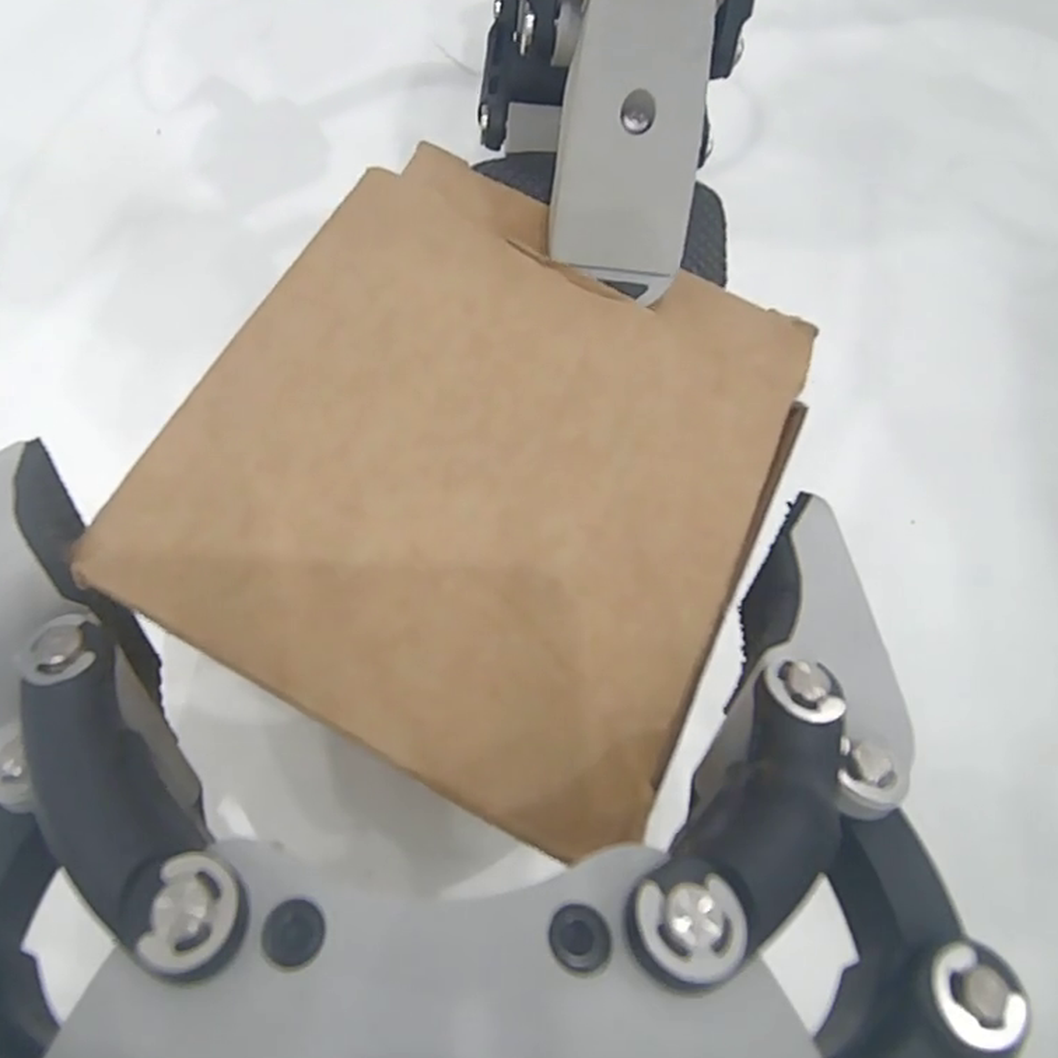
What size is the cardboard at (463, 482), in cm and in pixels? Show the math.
True size ≈ 8.6 cm
Endpoints: (218, 359), (725, 613)
Apparent size = sqrt((725 - 218)^2 + (613 - 359)^2) = 567 px
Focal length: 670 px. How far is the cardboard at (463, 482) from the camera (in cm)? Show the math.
Distance from the camera = focal length * true size / apparent size = 670 * 8.6 / 567 = 10.2 cm
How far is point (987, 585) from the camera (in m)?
0.192
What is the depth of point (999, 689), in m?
0.180
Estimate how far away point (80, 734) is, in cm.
7.2
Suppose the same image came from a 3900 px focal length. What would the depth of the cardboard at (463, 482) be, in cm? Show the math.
Distance from the camera = focal length * true size / apparent size = 3900 * 8.6 / 567 = 59.2 cm
